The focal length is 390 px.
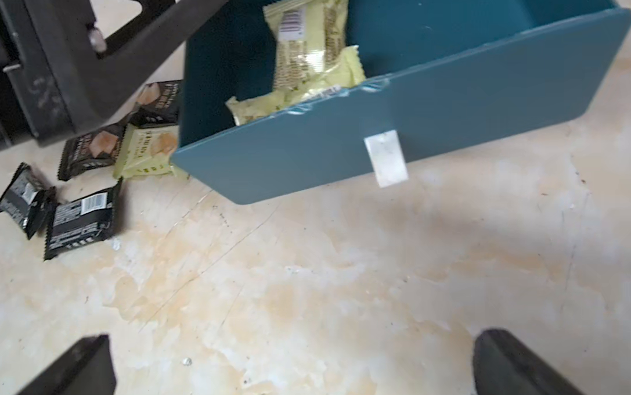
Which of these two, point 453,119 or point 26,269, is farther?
point 26,269

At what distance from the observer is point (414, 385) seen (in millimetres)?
244

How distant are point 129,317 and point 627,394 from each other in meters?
0.318

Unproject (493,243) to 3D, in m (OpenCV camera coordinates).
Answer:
(0.110, 0.025, 0.257)

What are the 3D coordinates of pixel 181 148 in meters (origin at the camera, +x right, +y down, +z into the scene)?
(-0.060, -0.021, 0.170)

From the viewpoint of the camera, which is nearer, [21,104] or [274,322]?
[21,104]

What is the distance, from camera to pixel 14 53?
0.304ft

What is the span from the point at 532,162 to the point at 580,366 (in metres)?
0.111

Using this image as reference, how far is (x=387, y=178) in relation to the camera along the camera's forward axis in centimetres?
17.1

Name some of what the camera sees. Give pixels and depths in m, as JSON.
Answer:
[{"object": "worktop", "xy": [330, 312], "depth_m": 0.272}, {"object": "bottom drawer", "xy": [422, 114], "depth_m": 0.173}]

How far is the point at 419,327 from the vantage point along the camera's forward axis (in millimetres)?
254

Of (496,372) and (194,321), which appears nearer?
(496,372)

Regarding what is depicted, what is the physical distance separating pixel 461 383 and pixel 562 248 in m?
0.094

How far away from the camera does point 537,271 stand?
0.245m

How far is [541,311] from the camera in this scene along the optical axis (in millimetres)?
238

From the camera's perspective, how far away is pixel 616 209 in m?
0.244

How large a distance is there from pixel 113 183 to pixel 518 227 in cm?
35.1

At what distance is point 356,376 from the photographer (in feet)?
0.835
